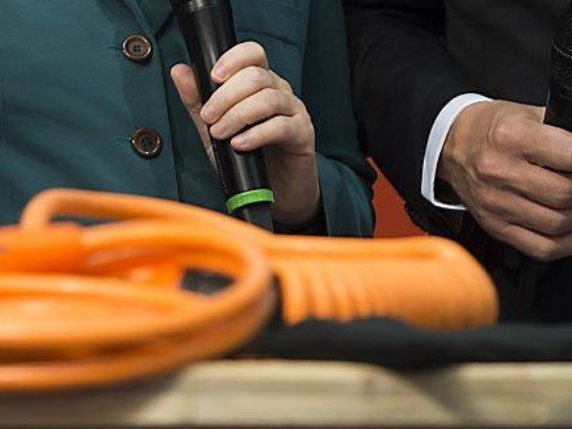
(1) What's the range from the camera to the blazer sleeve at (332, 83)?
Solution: Maybe 209.7 cm.
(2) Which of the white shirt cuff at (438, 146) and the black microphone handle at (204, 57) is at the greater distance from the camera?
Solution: The white shirt cuff is the more distant one.
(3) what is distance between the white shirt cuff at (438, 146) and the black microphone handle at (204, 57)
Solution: They're about 39.3 cm apart.
